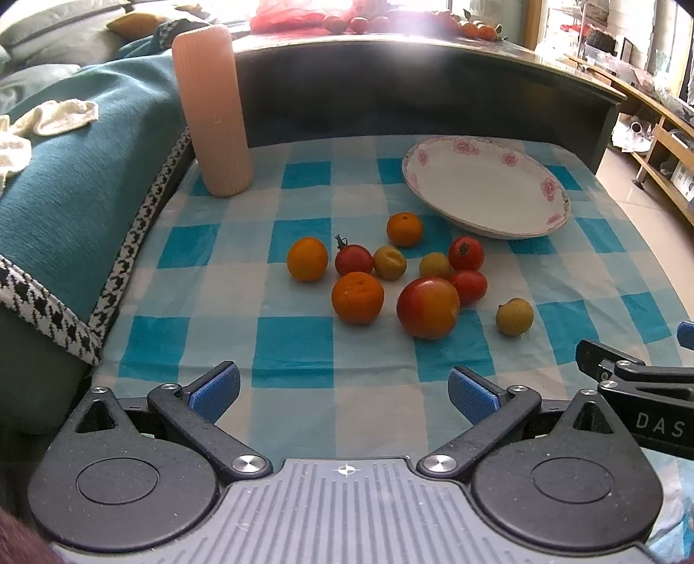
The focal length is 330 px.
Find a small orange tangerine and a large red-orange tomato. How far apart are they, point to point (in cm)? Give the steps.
Small orange tangerine: pixel (358, 296), depth ≈ 21.3 cm
Large red-orange tomato: pixel (430, 302), depth ≈ 20.0 cm
Difference in the image plane ≈ 4.5 cm
Depth difference = 21.3 - 20.0 = 1.3 cm
Distance = sqrt(difference in the image plane^2 + depth difference^2) = sqrt(4.5^2 + 1.3^2) = 4.7 cm
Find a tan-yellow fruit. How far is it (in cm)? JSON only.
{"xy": [514, 316], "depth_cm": 20.8}
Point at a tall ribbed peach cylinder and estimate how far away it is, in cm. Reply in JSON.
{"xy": [203, 54], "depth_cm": 20.5}
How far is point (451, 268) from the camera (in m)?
0.244
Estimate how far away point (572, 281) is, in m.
0.246
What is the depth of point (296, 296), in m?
0.247
